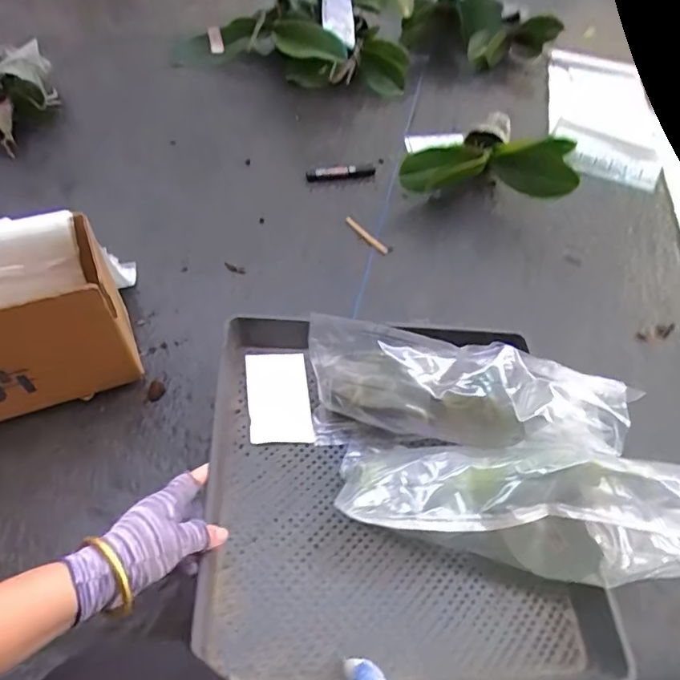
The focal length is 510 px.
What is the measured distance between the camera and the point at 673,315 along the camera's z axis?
78.8cm

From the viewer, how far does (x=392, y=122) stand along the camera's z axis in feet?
3.198

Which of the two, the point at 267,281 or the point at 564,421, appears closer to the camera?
the point at 564,421

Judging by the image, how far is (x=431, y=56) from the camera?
43.87 inches

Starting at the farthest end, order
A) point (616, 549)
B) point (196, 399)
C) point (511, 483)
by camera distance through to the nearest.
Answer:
1. point (196, 399)
2. point (616, 549)
3. point (511, 483)

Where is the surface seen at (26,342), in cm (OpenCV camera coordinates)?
(-34.4, 0.2, 55.3)

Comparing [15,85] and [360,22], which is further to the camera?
[360,22]

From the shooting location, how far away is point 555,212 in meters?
0.864

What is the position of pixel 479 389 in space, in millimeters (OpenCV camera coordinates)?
(153, 54, 556)

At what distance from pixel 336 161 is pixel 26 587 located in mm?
779

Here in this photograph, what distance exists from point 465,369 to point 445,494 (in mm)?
145

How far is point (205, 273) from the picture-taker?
0.767 m

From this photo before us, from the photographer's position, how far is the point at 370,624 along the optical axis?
19.84 inches

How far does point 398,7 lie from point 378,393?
2.767 feet

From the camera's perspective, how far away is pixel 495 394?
0.551 m

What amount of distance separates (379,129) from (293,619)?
0.829 m

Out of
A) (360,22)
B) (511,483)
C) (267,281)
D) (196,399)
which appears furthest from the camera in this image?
(360,22)

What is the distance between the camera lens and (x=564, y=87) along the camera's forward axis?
1.064m

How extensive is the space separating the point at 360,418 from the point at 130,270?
15.95 inches

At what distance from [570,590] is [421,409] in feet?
0.832

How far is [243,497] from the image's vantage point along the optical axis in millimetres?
556

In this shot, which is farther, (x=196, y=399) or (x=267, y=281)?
(x=267, y=281)

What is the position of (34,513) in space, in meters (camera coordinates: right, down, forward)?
(-0.355, 0.202, 0.588)
